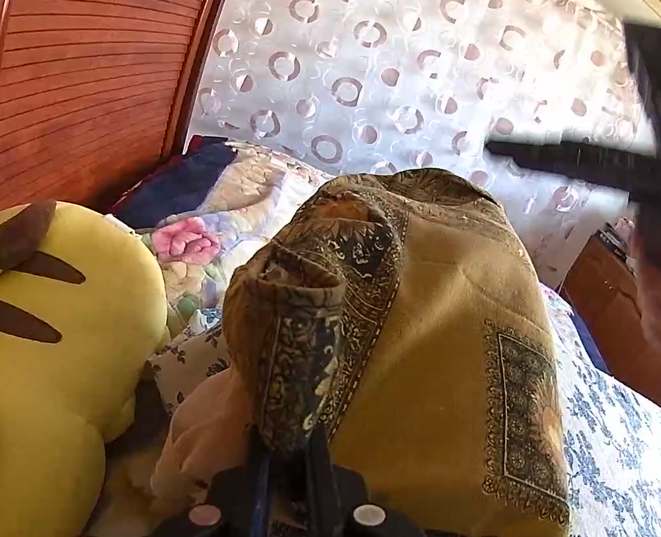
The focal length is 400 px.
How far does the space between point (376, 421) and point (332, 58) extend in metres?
1.914

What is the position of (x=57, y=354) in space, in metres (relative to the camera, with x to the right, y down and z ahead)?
(-0.193, 0.054, 0.231)

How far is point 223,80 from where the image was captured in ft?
5.861

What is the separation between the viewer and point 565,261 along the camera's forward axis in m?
2.075

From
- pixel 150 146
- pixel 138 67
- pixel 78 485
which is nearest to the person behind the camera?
pixel 78 485

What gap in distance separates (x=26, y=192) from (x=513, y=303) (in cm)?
63.1

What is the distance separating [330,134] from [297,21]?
0.596m

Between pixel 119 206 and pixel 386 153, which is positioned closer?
pixel 119 206

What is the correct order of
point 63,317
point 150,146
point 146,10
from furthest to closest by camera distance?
point 150,146
point 146,10
point 63,317

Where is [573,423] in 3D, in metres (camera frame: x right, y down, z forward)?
(0.180, 0.102, 0.235)

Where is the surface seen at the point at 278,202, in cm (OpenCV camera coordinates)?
(-11.9, -15.5, 92.2)

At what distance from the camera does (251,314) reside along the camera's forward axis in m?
0.100

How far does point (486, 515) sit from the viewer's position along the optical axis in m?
0.102

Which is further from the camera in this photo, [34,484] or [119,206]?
[119,206]

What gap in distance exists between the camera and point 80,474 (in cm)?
20.1

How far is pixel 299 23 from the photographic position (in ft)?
5.376

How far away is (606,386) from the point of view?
1.026ft

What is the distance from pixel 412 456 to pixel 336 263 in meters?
0.079

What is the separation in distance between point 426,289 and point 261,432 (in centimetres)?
10.1

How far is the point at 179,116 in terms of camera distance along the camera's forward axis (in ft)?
3.250

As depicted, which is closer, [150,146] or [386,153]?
[150,146]

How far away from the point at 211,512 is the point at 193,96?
1.126m

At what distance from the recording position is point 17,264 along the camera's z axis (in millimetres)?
243
